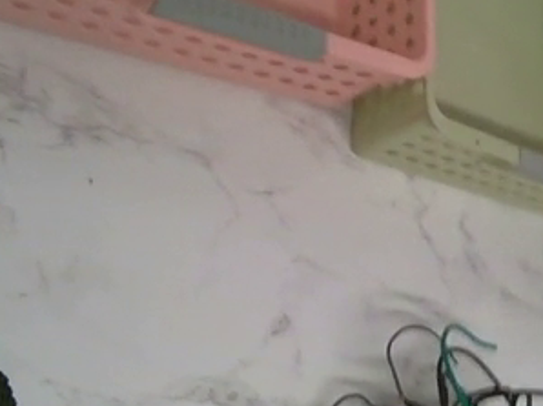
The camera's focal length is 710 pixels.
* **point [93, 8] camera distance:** 12.6 inches
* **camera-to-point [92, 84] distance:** 14.0 inches
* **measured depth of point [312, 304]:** 15.1 inches
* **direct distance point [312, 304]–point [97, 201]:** 4.9 inches
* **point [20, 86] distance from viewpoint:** 13.4 inches
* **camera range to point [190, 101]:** 14.9 inches
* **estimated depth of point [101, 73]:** 14.2 inches
